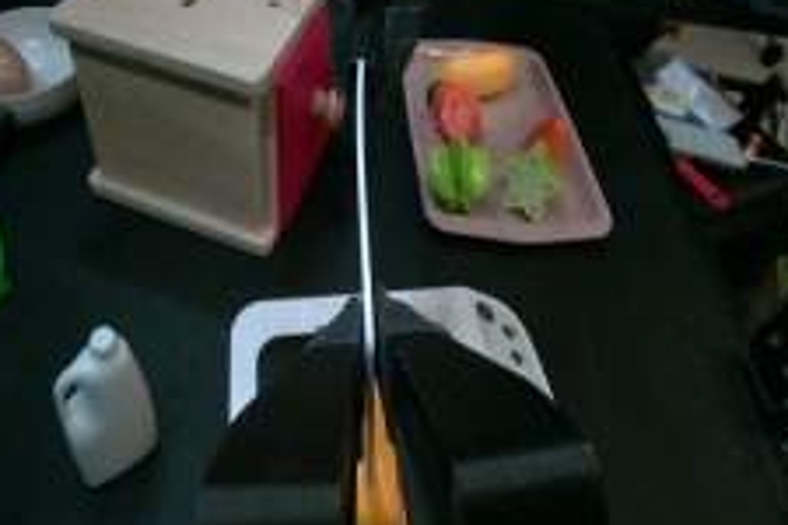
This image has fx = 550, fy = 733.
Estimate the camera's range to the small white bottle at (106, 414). 27.4 cm.
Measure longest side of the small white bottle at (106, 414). 6.2 cm, roughly.
